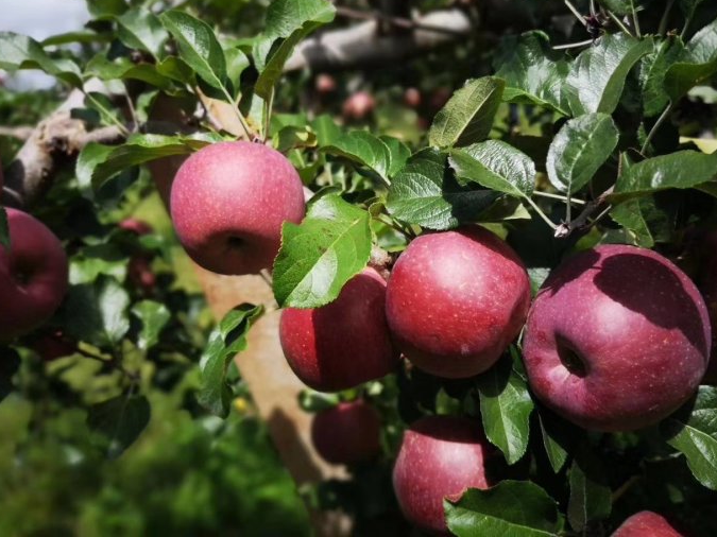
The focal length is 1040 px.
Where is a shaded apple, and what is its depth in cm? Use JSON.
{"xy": [617, 339], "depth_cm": 44.7}
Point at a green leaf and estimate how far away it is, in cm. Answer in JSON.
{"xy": [681, 172], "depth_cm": 40.7}
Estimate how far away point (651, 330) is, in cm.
44.5
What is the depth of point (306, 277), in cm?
44.7
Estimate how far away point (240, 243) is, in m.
0.54
